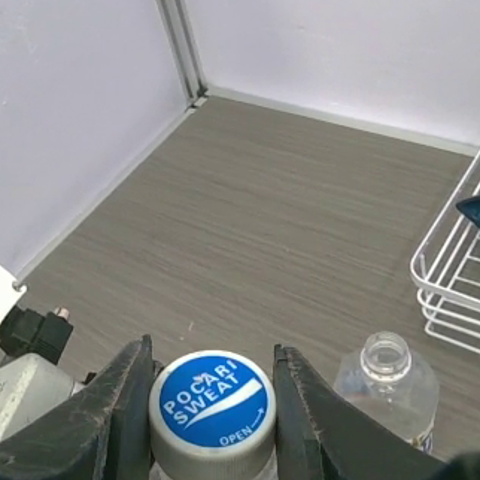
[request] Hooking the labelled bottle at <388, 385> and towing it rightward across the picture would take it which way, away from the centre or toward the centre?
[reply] away from the centre
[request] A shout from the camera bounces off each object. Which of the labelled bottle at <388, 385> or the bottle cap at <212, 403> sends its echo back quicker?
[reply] the bottle cap
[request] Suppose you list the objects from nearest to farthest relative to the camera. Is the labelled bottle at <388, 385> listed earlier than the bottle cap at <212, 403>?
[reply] no
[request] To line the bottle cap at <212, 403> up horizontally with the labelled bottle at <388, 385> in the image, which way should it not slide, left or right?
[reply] left
